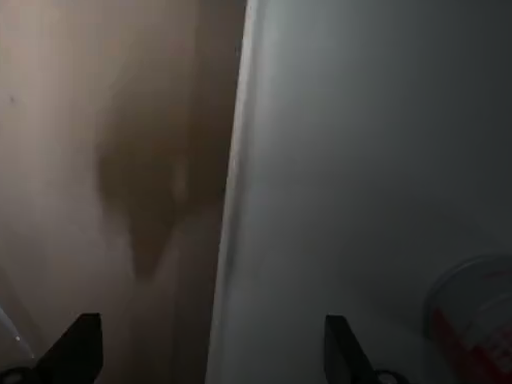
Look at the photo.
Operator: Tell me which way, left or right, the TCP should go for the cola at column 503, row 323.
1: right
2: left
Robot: 1: right
